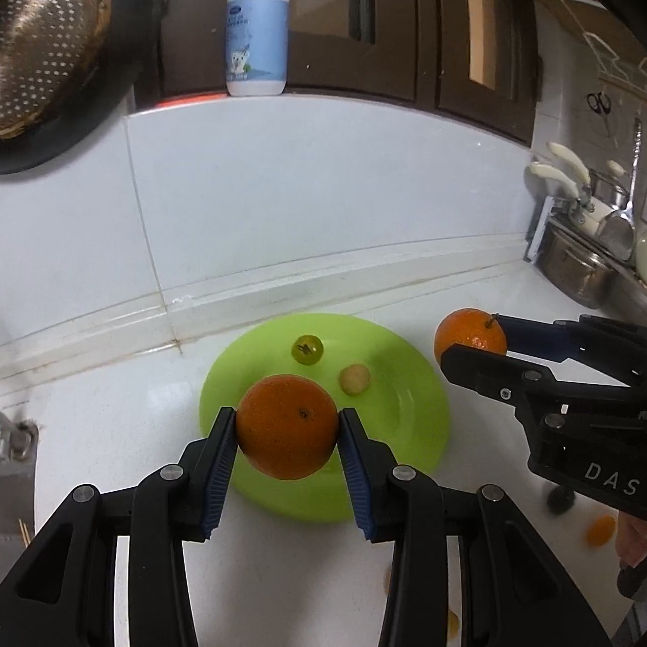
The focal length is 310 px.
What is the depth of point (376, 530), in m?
0.065
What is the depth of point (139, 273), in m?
0.278
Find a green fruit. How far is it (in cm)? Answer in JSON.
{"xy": [308, 349], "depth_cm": 28.7}
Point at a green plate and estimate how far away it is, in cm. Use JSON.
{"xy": [402, 409], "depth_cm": 25.5}
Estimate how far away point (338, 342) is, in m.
0.316
